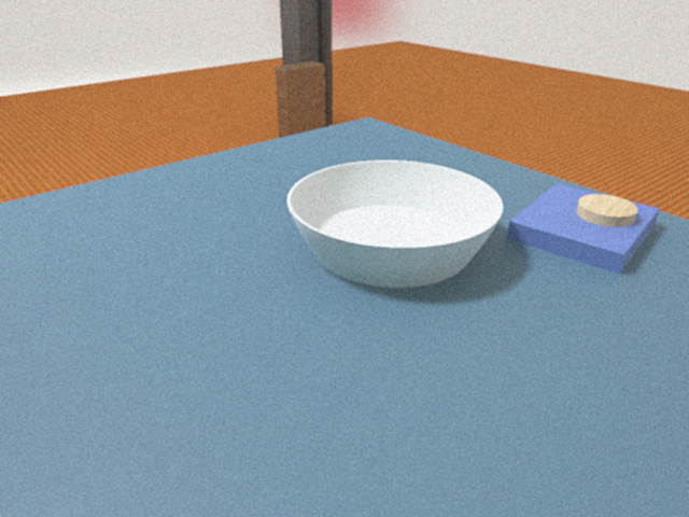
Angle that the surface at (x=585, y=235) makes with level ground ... 1 deg
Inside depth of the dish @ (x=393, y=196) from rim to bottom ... 0.025 metres
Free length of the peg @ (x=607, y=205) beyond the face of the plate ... 0.006 metres
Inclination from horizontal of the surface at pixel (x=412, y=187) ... 65 deg
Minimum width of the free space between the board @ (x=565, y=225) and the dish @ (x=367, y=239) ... 0.016 metres
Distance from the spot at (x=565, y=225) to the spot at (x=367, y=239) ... 0.107 metres
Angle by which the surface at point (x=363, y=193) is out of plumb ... 26 deg
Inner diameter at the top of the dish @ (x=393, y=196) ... 0.108 metres
